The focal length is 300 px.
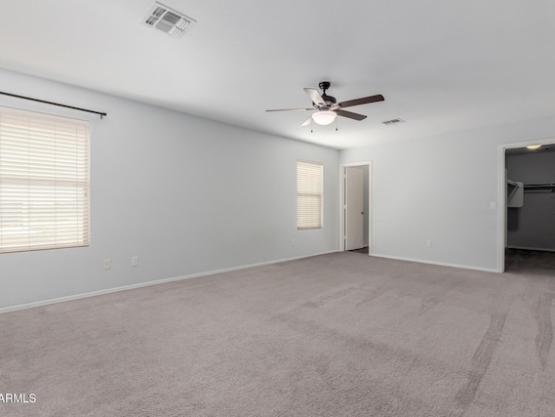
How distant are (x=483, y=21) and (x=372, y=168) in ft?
14.7

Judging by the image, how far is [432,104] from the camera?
157 inches

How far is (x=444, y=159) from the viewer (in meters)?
5.56

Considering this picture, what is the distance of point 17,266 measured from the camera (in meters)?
3.18

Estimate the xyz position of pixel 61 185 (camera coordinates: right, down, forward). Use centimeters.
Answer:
(-251, -27, 349)

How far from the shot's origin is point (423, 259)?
585cm

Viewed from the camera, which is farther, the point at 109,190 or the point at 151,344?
the point at 109,190

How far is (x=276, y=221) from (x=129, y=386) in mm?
4186

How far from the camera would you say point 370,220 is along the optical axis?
672cm

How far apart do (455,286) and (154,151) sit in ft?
15.0

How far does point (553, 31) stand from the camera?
2.32 metres

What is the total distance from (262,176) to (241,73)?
2.61m

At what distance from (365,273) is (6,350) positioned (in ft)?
14.2

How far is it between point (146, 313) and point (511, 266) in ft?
20.2

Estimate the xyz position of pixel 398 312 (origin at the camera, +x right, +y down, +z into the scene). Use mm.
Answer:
(1244, 1073, 3062)

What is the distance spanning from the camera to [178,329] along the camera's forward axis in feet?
8.79

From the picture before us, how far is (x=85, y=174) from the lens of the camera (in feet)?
12.0

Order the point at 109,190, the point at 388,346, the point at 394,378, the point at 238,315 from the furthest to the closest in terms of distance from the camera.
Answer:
the point at 109,190 → the point at 238,315 → the point at 388,346 → the point at 394,378

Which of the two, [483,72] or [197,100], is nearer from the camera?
[483,72]

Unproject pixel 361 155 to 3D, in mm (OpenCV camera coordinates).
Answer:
(1926, -1210, 6838)

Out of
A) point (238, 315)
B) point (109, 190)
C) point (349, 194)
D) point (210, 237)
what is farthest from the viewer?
point (349, 194)

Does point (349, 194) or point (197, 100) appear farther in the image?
point (349, 194)

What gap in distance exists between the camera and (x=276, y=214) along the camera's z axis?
5.84m
